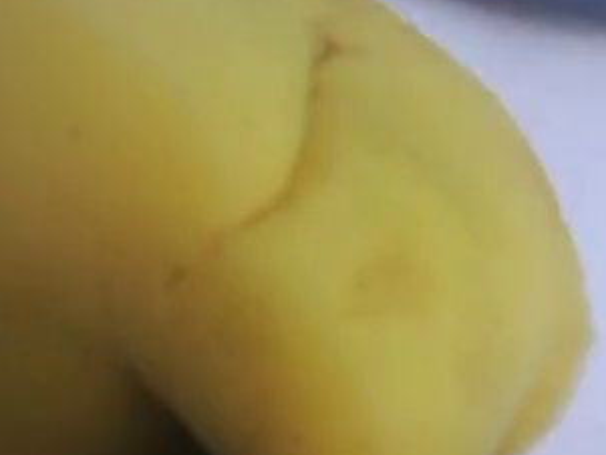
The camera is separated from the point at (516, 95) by 23.4 centimeters.
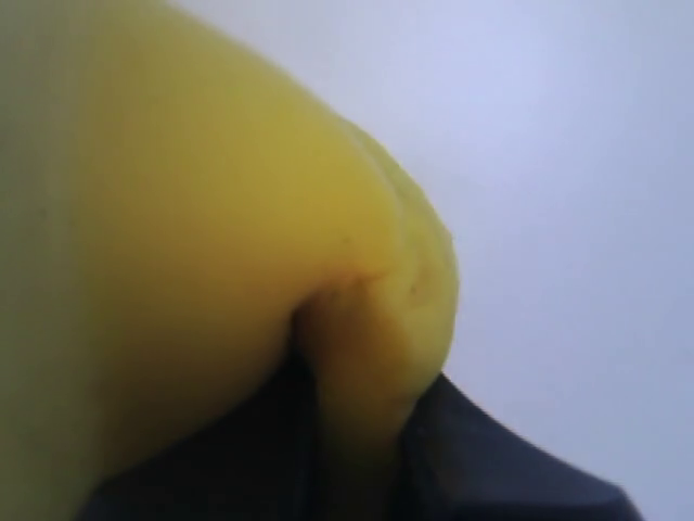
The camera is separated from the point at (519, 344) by 15.0 centimeters.
